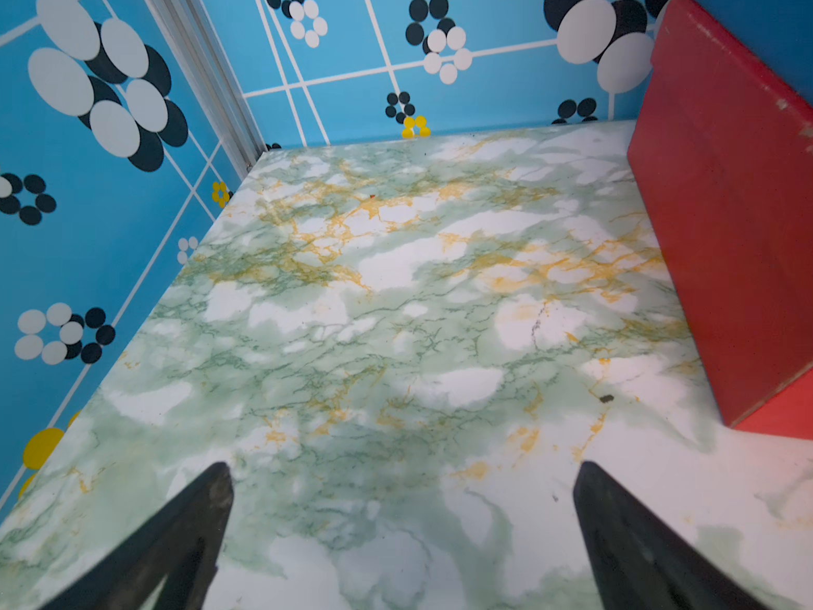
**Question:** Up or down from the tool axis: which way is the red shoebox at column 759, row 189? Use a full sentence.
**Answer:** To aim directly at the red shoebox at column 759, row 189, the end effector must shift, in its own frame, up.

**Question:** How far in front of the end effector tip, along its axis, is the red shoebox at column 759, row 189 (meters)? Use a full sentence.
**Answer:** To be level with the red shoebox at column 759, row 189, the gripper must still advance 0.099 m.

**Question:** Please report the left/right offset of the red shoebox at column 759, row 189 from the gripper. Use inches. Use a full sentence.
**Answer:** Measured sideways from the fingers, the position of the red shoebox at column 759, row 189 is 6.6 in to the right.

